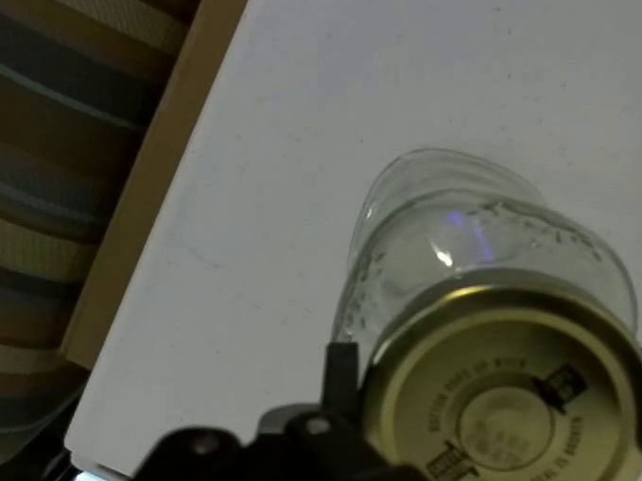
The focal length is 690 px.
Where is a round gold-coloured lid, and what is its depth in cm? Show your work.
Location: (506, 377)
Endpoints: (400, 316), (635, 480)
Apparent span = √((635 − 400)² + (480 − 316)²) = 287 px
Real span ≈ 6.2 cm
Distance = focal length × real span / apparent span = 690 × 6.2 / 287 = 14.9 cm
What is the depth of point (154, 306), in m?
0.334
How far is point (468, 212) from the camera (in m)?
0.177
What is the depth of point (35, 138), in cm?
35.4
